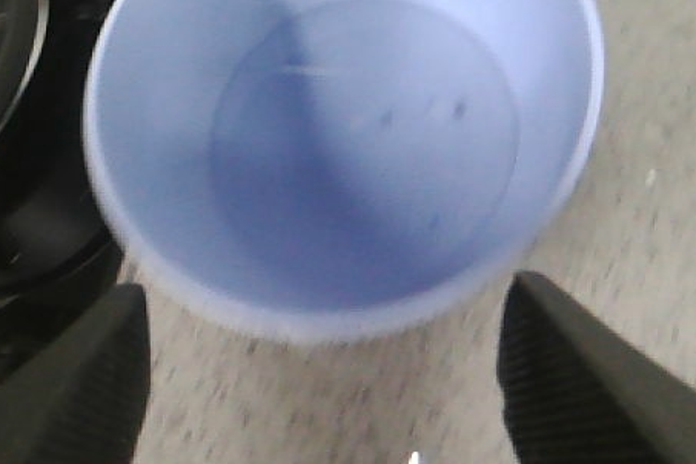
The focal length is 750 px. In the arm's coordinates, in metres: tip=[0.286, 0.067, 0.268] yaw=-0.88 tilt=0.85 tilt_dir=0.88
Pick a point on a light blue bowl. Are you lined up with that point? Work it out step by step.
Light blue bowl: pixel (344, 86)
Spot straight below the gripper: (431, 423)
Error right in the image ≈ -0.019 m
Error up in the image ≈ 0.117 m
Image right, in the arm's axes = (cos(yaw), sin(yaw)) = (cos(-0.88), sin(-0.88)) = (0.637, -0.771)
Image up, in the arm's axes = (-sin(yaw), cos(yaw)) = (0.771, 0.637)
Move = error right × image right + error up × image up = -0.019 × (0.637, -0.771) + 0.117 × (0.771, 0.637) = (0.078, 0.089) m
New position = tip + move = (0.286, 0.067) + (0.078, 0.089) = (0.364, 0.156) m
Distance to move = √(0.078² + 0.089²) = 0.118 m
Lined up (within 0.02 m)? 0.118 ≥ 0.02, so no
